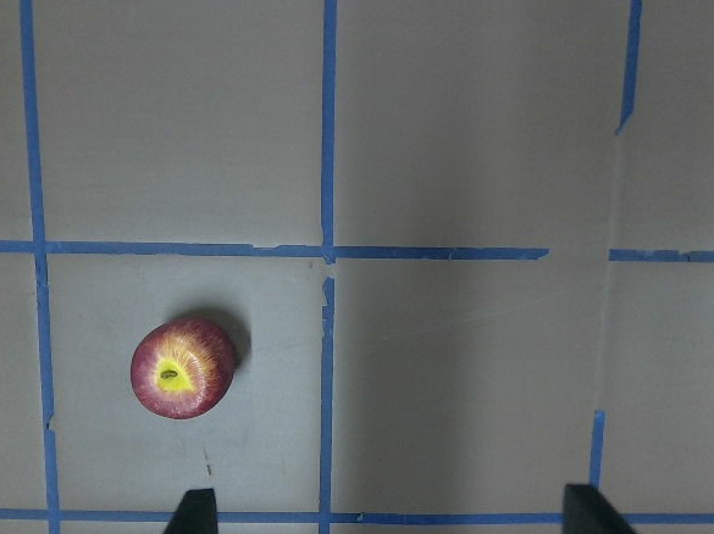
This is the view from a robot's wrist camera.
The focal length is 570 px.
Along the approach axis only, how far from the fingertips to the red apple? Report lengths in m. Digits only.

0.260

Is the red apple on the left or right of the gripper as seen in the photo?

left

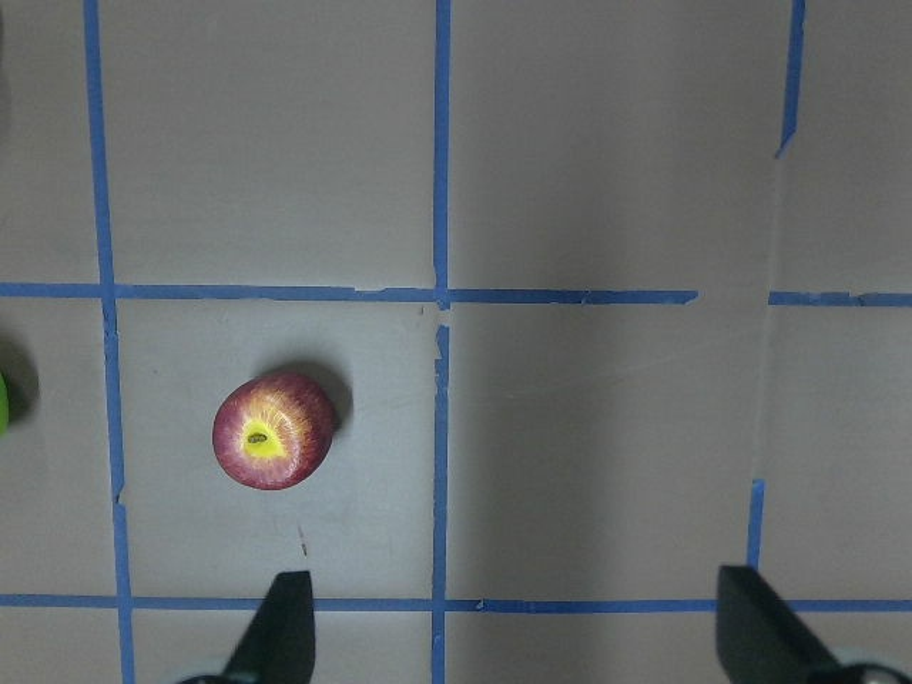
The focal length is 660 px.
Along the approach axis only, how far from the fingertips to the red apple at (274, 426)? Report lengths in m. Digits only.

0.264

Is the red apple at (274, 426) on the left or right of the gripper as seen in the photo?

left

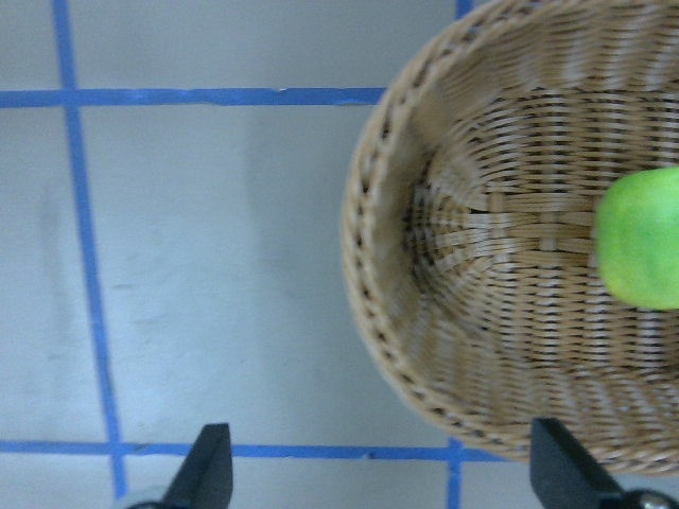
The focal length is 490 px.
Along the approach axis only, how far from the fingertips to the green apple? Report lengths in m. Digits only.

0.096

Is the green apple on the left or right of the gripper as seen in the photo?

right

